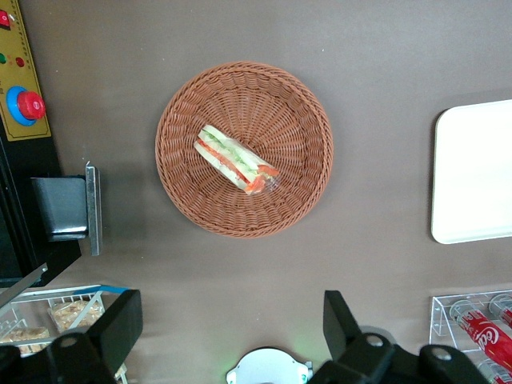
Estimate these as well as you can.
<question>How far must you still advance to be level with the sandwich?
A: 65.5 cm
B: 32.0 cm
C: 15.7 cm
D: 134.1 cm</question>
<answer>B</answer>
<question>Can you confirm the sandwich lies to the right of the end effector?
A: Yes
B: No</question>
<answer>B</answer>
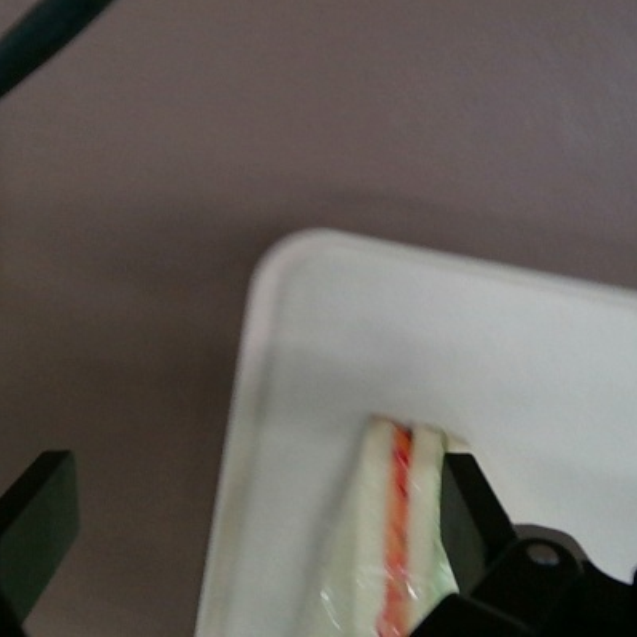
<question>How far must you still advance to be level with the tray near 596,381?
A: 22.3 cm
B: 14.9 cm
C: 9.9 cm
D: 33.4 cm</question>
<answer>C</answer>
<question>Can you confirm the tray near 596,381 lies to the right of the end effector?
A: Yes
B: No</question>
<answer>A</answer>
